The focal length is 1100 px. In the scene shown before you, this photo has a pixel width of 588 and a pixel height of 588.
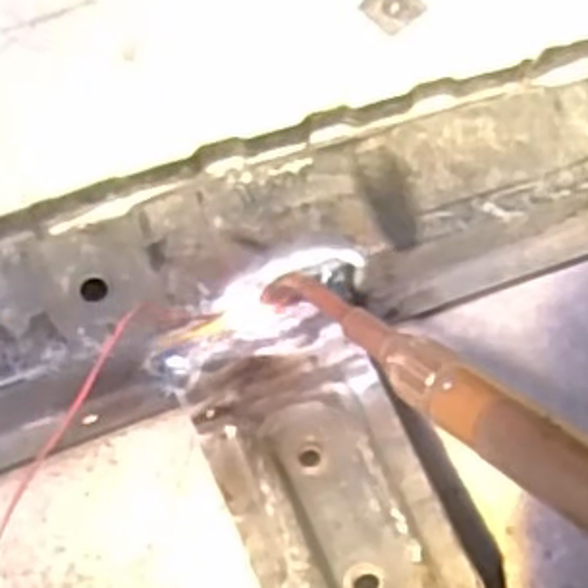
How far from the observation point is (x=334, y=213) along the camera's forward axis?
1.824ft

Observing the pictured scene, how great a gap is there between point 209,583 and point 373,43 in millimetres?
350

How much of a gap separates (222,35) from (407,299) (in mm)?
240

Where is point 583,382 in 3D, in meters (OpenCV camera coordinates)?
(0.163, 0.050, 0.611)

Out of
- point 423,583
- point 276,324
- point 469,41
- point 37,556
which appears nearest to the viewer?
point 423,583

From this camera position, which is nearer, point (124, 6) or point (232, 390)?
point (232, 390)

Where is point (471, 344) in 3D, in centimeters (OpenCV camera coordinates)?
(10.1, 2.8, 62.4)

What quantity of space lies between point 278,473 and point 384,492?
52 mm

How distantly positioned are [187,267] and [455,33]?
0.881 ft

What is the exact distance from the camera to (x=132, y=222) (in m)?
0.557

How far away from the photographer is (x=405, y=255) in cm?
55.8

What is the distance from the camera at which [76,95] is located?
710 millimetres

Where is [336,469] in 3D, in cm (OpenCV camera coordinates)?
(2.1, 8.6, 53.3)

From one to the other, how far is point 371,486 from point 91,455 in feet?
0.582

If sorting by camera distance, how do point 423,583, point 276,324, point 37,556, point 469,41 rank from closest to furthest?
point 423,583, point 276,324, point 37,556, point 469,41

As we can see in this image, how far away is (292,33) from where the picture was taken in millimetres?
719

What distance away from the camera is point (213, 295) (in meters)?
0.539

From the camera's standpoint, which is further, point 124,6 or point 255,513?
point 124,6

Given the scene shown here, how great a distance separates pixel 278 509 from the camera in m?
0.513

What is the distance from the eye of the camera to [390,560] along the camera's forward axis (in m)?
0.500

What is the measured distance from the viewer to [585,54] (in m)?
0.658

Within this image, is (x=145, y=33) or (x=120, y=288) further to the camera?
(x=145, y=33)

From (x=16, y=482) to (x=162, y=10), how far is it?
317 millimetres
